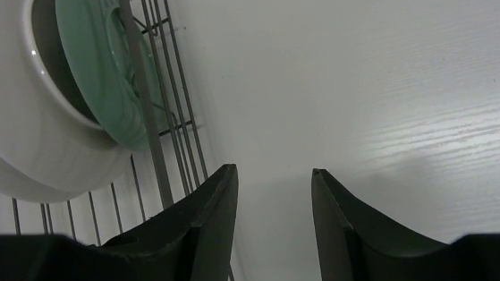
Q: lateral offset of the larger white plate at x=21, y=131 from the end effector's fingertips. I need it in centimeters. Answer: 15.3 cm to the left
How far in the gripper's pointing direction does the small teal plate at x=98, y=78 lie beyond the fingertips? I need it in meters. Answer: Roughly 0.102 m
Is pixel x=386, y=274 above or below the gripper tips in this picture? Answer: Below
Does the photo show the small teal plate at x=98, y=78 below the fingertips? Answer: No
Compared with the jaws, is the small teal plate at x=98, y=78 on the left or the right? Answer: Left
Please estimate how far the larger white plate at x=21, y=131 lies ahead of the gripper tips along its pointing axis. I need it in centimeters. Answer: Roughly 5.7 cm
